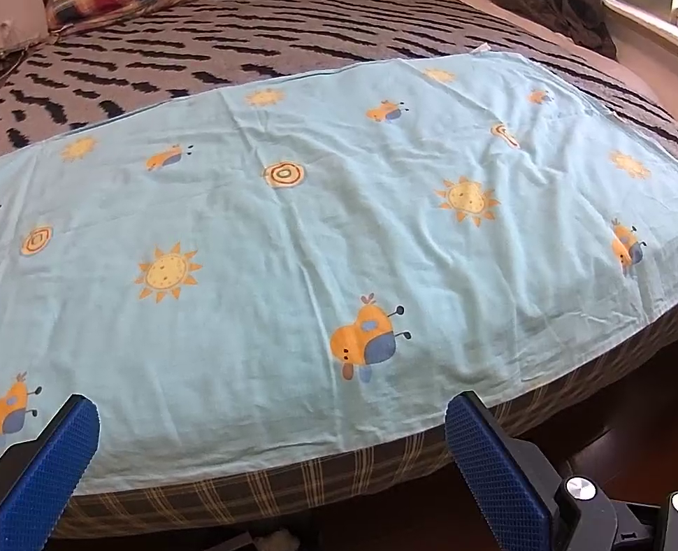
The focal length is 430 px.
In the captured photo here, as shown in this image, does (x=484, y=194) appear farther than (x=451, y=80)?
No

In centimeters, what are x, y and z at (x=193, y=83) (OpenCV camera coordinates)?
(-24.5, -34.1, 67.3)

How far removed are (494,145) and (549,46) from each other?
63.4cm

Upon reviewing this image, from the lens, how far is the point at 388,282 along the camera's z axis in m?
0.335

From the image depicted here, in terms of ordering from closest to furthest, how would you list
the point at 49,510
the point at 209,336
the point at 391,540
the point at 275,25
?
1. the point at 49,510
2. the point at 209,336
3. the point at 391,540
4. the point at 275,25

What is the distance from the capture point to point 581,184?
16.63 inches

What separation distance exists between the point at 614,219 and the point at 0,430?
60.3 cm

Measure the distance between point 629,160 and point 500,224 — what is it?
29.3 cm

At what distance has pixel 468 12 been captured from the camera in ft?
3.396

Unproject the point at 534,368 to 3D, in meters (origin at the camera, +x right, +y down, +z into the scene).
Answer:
(0.162, 0.074, 0.321)

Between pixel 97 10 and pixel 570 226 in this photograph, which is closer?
pixel 570 226

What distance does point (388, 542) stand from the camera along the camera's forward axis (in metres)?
0.627

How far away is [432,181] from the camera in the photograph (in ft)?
1.385

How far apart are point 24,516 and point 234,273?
11.75 inches

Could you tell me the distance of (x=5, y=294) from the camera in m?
0.341

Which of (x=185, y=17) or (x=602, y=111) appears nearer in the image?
(x=602, y=111)

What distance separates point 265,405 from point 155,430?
0.262ft

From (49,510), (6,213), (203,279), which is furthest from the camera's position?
(6,213)

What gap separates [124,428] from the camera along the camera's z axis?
0.864 feet

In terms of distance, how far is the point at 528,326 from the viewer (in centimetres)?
32.3

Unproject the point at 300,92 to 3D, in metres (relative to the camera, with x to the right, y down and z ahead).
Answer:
(-0.050, -0.272, 0.599)

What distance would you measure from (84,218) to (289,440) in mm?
338

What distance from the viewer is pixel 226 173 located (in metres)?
0.459
